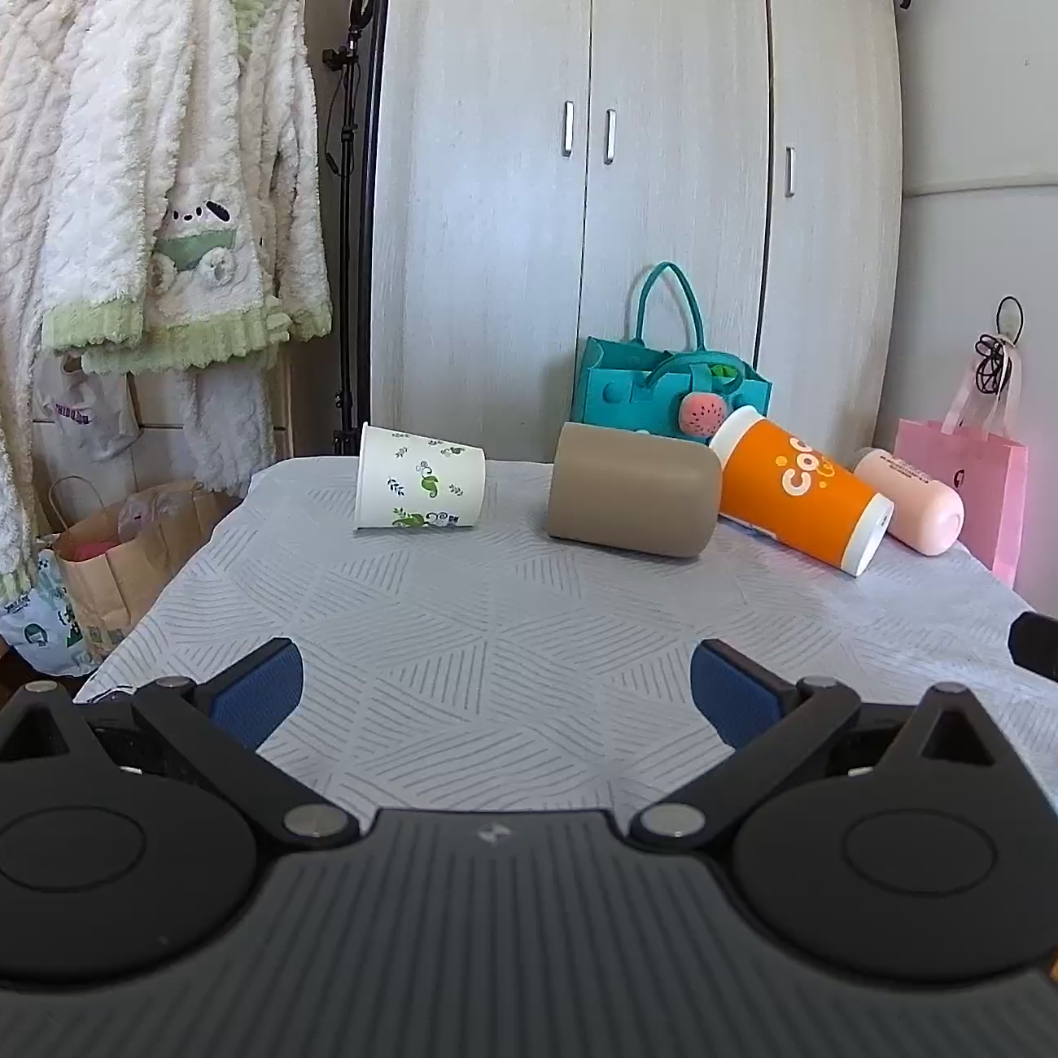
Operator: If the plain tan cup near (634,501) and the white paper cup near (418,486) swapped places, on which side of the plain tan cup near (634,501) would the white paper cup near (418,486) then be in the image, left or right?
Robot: right
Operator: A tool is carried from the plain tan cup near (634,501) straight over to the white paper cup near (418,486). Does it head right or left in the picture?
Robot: left
